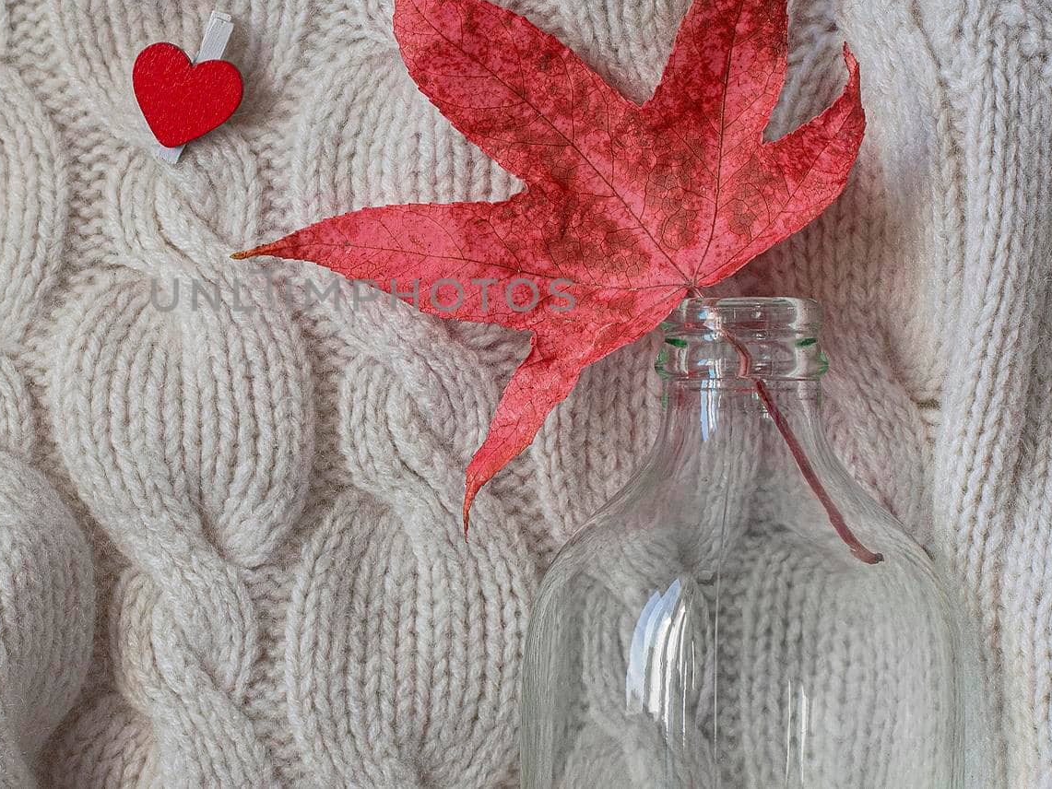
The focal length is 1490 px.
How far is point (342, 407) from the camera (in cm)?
28.3
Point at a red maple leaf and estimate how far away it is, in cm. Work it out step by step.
Pixel: (595, 172)
Opposite edges: (236, 256), (846, 53)
Size in pixels = √((846 − 236)² + (256 − 53)²) = 643 px
Actual size ≈ 11.2 cm
Depth = focal length × actual size / size in pixels = 1490 × 11.2 / 643 = 26.0 cm
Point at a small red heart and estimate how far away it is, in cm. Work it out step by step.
Pixel: (183, 93)
Opposite edges: (135, 78), (236, 108)
Size in pixels = √((236 − 135)² + (108 − 78)²) = 105 px
Actual size ≈ 2.0 cm
Depth = focal length × actual size / size in pixels = 1490 × 2.0 / 105 = 28.4 cm
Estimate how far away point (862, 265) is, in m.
0.280
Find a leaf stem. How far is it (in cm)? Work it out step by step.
Pixel: (799, 454)
Opposite edges: (699, 295), (865, 560)
Size in pixels = √((865 − 699)² + (560 − 295)²) = 313 px
Actual size ≈ 5.4 cm
Depth = focal length × actual size / size in pixels = 1490 × 5.4 / 313 = 25.7 cm
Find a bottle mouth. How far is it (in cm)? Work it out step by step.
Pixel: (742, 339)
Opposite edges: (664, 344), (819, 336)
Size in pixels = √((819 − 664)² + (344 − 336)²) = 155 px
Actual size ≈ 2.7 cm
Depth = focal length × actual size / size in pixels = 1490 × 2.7 / 155 = 26.0 cm
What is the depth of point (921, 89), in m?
0.269
